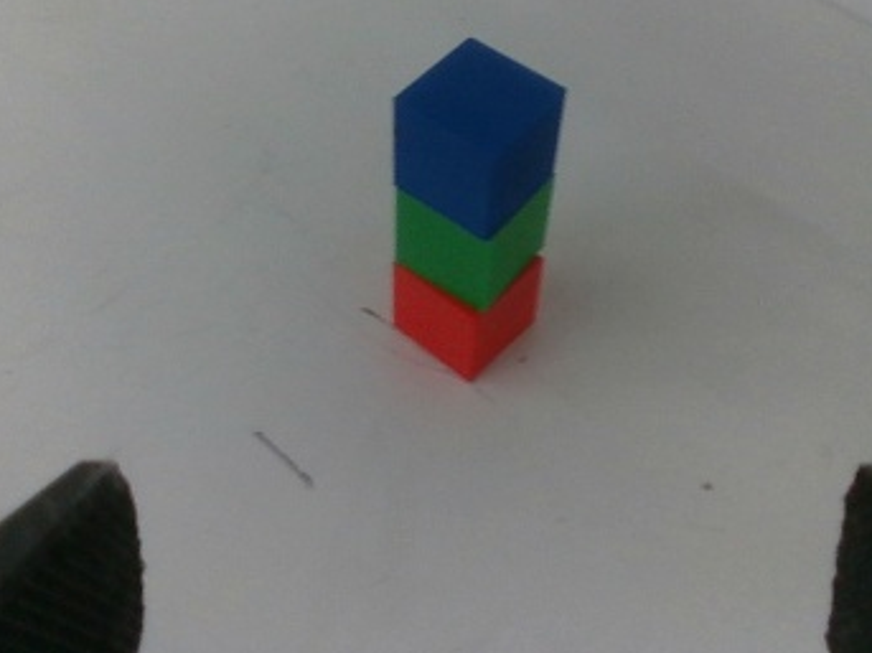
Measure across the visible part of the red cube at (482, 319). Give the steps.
Actual size ≈ 6.7 cm
Edges: (395, 324), (534, 317)
Apparent size = √((534 - 395)² + (324 - 317)²) = 139 px
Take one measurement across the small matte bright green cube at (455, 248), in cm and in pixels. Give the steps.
Actual size ≈ 6.5 cm
Edges: (397, 253), (541, 243)
Apparent size = √((541 - 397)² + (253 - 243)²) = 144 px
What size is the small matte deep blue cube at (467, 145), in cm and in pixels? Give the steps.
Actual size ≈ 6.9 cm
Edges: (430, 207), (518, 64)
Apparent size = √((518 - 430)² + (207 - 64)²) = 168 px
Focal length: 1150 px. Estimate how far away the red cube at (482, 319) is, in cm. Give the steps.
Distance from the camera = focal length · actual size / apparent size = 1150 · 6.7 / 139 = 55.4 cm
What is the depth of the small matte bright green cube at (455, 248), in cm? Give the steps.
Distance from the camera = focal length · actual size / apparent size = 1150 · 6.5 / 144 = 51.9 cm
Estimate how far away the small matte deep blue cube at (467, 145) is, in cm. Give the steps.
Distance from the camera = focal length · actual size / apparent size = 1150 · 6.9 / 168 = 47.2 cm
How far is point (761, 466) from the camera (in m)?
0.519
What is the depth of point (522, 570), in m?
0.483
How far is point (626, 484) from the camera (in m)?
0.511
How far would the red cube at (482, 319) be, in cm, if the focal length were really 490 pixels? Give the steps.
Distance from the camera = focal length · actual size / apparent size = 490 · 6.7 / 139 = 23.6 cm
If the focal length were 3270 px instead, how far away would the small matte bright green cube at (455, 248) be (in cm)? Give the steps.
Distance from the camera = focal length · actual size / apparent size = 3270 · 6.5 / 144 = 147.6 cm
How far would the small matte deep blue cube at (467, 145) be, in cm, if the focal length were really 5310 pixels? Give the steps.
Distance from the camera = focal length · actual size / apparent size = 5310 · 6.9 / 168 = 218.1 cm
